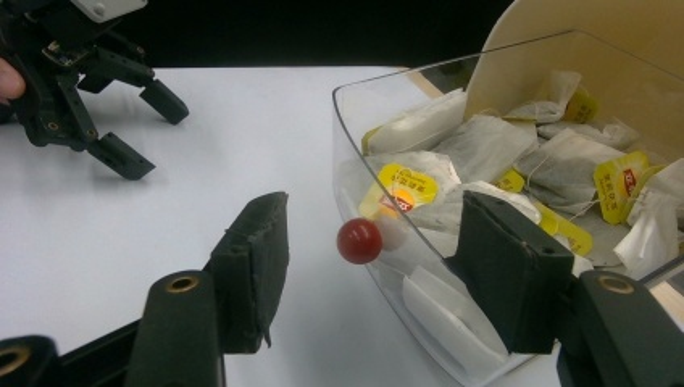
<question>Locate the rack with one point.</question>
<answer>rack not found</answer>
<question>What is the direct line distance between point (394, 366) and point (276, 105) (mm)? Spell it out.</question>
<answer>two hundred ninety-nine millimetres</answer>
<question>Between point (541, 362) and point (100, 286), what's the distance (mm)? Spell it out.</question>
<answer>two hundred ninety millimetres</answer>
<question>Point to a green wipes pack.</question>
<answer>not visible</answer>
